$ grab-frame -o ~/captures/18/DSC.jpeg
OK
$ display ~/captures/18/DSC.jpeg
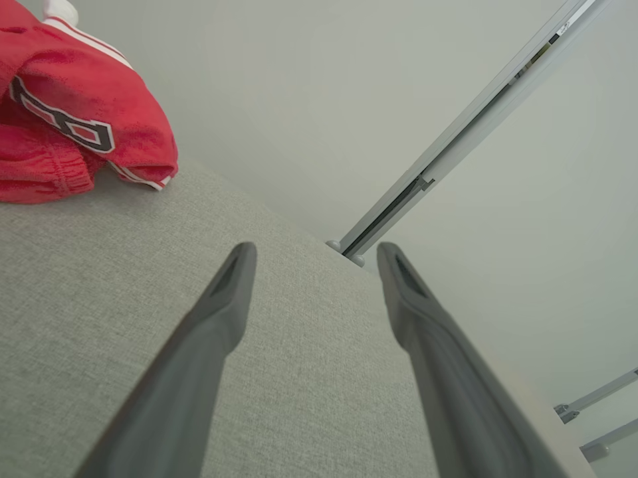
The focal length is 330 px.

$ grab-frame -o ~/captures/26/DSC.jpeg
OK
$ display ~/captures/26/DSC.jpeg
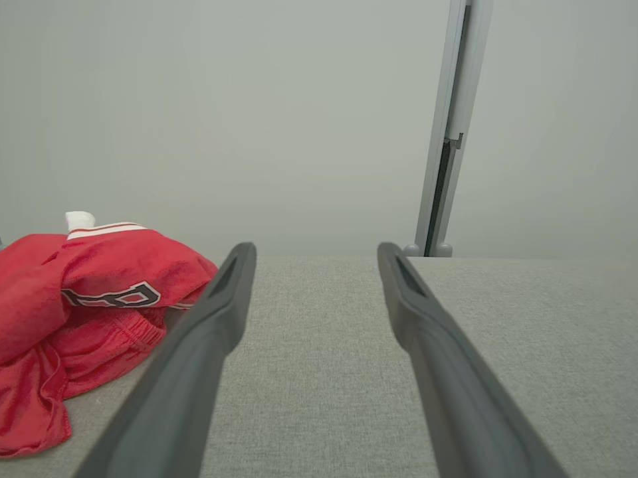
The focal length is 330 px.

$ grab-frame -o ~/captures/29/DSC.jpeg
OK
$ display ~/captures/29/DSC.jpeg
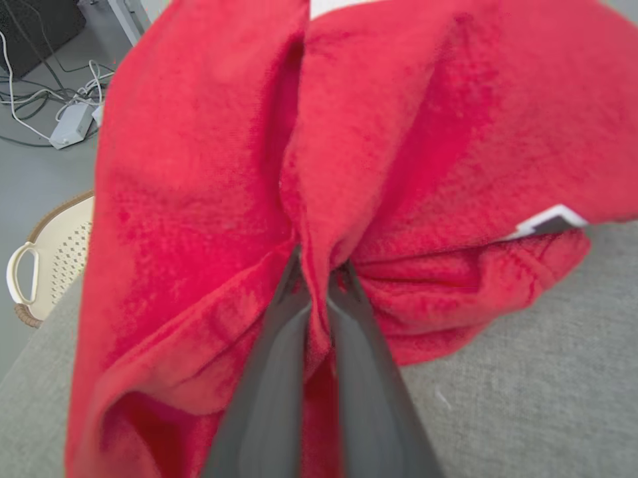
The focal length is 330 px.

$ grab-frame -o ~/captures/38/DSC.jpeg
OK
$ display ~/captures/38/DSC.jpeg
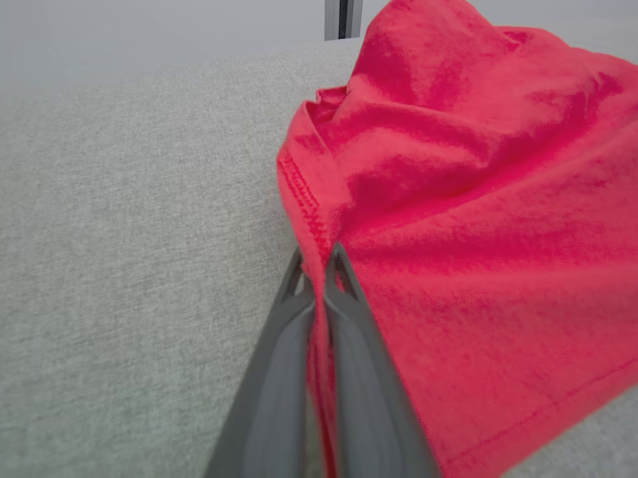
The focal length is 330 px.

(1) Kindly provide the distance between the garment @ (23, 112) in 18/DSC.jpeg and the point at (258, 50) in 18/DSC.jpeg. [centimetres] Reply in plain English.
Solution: Between the garment @ (23, 112) in 18/DSC.jpeg and the point at (258, 50) in 18/DSC.jpeg, the distance is 47.7 cm.
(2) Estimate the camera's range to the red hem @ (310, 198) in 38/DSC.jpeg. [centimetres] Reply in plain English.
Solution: Measured from the camera, the red hem @ (310, 198) in 38/DSC.jpeg is 10.5 cm away.
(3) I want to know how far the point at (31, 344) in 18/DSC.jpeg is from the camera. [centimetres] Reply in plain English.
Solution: The distance from the camera to the point at (31, 344) in 18/DSC.jpeg comes out to 17.0 cm.
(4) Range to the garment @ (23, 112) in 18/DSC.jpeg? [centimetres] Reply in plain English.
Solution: Seen from the camera, the garment @ (23, 112) in 18/DSC.jpeg lies at a depth of 21.2 cm.
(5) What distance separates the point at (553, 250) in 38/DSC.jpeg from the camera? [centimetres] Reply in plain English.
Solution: The point at (553, 250) in 38/DSC.jpeg lies at roughly 12.3 cm from the camera.
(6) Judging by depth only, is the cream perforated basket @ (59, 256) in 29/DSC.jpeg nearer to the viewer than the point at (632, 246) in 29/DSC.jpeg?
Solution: no
